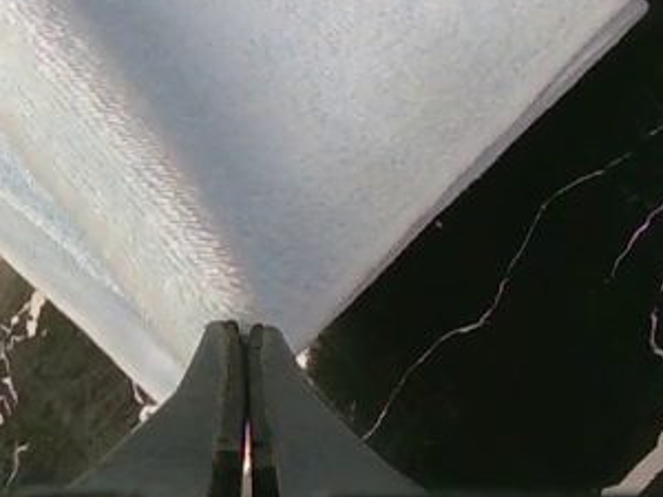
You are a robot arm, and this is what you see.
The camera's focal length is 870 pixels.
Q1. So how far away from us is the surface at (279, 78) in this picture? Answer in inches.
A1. Along the camera's viewing axis, the surface at (279, 78) is 9.2 inches out.

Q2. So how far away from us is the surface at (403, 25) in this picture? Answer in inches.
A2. Along the camera's viewing axis, the surface at (403, 25) is 9.0 inches out.

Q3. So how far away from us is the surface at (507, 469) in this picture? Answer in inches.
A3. Along the camera's viewing axis, the surface at (507, 469) is 9.4 inches out.

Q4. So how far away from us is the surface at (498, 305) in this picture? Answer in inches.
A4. Along the camera's viewing axis, the surface at (498, 305) is 9.4 inches out.

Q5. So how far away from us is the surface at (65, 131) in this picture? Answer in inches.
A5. Along the camera's viewing axis, the surface at (65, 131) is 6.8 inches out.

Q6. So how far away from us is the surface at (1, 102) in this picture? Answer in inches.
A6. Along the camera's viewing axis, the surface at (1, 102) is 7.0 inches out.

